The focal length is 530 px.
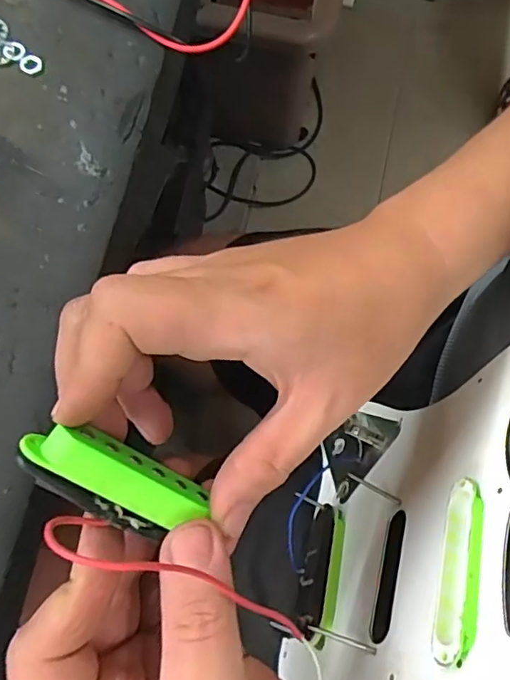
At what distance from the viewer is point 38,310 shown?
0.941ft

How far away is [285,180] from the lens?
3.646 feet

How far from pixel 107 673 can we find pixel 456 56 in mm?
1442

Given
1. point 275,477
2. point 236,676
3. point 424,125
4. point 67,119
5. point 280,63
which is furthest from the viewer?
point 424,125

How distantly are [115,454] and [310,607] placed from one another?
185 millimetres

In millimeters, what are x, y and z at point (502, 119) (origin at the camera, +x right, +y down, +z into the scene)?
(145, -130, 289)

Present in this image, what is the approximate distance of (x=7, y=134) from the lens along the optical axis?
30.3cm

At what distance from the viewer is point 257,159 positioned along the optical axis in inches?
43.23

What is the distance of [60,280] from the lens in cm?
28.9

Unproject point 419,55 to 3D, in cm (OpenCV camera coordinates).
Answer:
(40.2, -69.4, 122.0)

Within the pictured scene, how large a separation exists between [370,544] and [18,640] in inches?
7.79

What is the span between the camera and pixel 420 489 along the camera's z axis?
0.304 meters

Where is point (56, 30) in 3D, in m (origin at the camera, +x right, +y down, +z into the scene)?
(-0.112, -0.179, 0.316)

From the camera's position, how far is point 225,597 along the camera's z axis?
0.195 meters

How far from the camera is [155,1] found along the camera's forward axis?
0.319 metres

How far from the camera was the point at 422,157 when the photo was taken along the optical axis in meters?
1.195

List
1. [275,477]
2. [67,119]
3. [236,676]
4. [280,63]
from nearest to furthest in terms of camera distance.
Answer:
[236,676]
[275,477]
[67,119]
[280,63]

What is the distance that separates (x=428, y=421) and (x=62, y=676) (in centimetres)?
22.3

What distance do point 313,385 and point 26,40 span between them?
0.262 meters

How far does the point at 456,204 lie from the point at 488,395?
113mm

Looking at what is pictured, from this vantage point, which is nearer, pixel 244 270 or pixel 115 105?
pixel 244 270

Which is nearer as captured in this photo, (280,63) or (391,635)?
(391,635)

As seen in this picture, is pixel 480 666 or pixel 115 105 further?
pixel 115 105
